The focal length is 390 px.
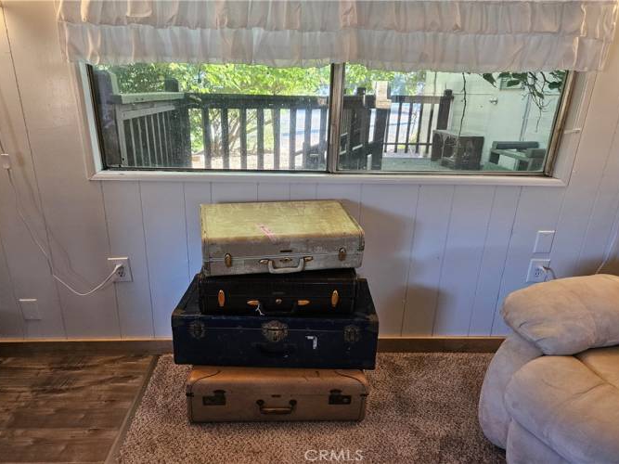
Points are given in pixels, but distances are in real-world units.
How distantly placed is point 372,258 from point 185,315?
84 cm

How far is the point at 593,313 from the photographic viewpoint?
1255mm

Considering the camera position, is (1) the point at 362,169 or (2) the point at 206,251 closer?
(2) the point at 206,251

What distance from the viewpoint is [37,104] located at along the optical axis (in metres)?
1.40

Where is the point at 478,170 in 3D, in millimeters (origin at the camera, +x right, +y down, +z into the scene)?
(720, -264, 1696)

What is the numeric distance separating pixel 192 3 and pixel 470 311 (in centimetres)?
174

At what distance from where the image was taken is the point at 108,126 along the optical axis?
1.52 m

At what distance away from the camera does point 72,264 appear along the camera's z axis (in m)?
1.64

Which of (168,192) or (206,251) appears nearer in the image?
(206,251)

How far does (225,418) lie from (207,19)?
1413 mm

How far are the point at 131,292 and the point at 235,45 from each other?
1144 millimetres

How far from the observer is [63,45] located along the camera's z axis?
49.8 inches

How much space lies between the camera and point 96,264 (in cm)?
165

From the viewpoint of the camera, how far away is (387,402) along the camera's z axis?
1.58 m

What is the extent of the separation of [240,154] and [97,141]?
0.57 meters

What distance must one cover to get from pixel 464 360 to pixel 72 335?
1846mm

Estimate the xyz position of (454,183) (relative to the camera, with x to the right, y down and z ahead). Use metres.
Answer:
(0.60, -0.20, 1.65)

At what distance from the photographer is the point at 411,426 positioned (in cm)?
148

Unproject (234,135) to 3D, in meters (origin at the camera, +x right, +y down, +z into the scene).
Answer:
(-0.31, -0.39, 1.57)

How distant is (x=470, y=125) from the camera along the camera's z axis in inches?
64.5

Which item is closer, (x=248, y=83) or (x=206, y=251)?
(x=206, y=251)
